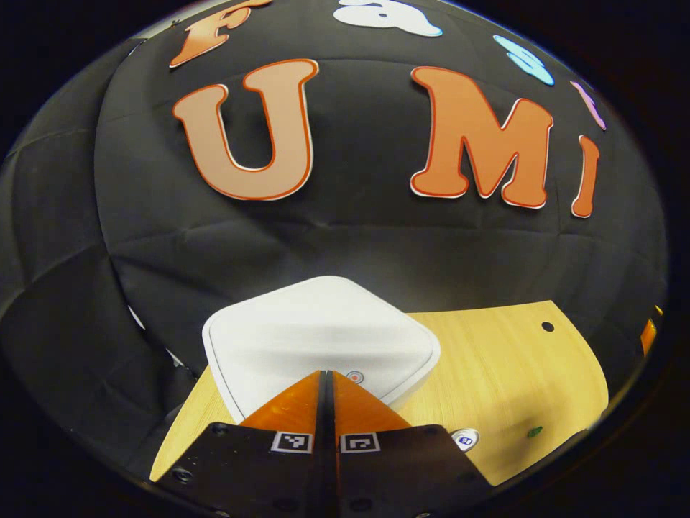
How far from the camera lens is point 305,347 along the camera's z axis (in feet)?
0.69

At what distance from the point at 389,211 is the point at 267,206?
0.24 metres

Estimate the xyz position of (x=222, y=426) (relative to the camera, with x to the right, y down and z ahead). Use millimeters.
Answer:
(-46, 75, 57)

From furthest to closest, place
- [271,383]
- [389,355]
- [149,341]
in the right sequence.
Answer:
1. [149,341]
2. [389,355]
3. [271,383]

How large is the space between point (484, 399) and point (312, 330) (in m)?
0.47

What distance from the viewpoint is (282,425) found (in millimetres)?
74

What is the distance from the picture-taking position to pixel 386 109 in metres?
0.32

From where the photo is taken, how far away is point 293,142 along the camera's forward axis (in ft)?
1.12

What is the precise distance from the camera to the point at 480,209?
42.8 cm

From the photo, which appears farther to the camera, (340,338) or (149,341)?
(149,341)

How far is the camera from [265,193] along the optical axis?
411 millimetres

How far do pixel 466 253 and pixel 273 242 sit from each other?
451mm

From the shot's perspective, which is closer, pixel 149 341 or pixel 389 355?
pixel 389 355

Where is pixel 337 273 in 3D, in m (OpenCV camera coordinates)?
(-0.018, 0.040, 0.544)

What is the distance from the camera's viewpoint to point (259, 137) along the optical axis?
0.34 metres

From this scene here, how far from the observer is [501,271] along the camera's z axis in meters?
0.53

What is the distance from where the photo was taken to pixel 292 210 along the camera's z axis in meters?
0.44

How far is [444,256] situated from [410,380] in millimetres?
398

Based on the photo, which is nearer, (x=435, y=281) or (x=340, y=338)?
(x=340, y=338)

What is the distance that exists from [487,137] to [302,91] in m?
0.35

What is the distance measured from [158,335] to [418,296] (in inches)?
33.79

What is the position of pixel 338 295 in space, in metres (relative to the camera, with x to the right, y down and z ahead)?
(-0.008, 0.055, 0.305)

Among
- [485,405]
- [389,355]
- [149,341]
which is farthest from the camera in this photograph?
[149,341]
